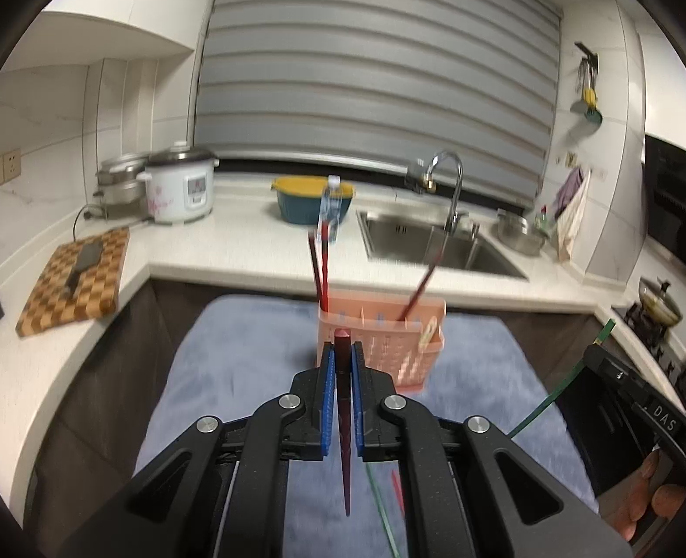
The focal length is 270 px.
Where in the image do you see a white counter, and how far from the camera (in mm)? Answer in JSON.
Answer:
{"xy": [255, 231], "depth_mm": 751}

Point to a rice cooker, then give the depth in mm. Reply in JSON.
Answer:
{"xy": [180, 187], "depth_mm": 653}

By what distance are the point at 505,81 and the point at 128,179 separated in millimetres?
1574

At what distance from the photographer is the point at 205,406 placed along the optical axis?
1.077ft

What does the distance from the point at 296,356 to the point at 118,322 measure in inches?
16.10

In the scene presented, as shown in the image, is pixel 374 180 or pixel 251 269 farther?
pixel 374 180

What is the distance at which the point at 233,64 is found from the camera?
2.496ft

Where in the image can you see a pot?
(659, 301)

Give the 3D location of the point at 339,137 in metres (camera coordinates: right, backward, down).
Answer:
(-0.014, -0.972, -0.565)

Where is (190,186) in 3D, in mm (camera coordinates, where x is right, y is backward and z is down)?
(-453, -673, -273)

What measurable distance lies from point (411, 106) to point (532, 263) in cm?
81.0

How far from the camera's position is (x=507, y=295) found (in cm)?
64.2

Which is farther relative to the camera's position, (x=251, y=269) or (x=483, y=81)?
(x=483, y=81)

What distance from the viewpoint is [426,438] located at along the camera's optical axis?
0.054 meters

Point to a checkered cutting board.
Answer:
(74, 283)

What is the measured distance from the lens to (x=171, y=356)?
0.688 meters

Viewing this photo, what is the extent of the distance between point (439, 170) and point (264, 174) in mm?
759

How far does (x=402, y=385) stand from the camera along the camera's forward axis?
0.400 metres

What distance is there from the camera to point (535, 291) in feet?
2.274

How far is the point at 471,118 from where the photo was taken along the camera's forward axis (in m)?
0.922

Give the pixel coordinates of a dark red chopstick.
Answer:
(343, 414)

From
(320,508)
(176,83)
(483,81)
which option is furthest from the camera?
(483,81)

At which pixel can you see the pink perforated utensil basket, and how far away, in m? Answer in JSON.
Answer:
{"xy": [386, 349], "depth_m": 0.355}
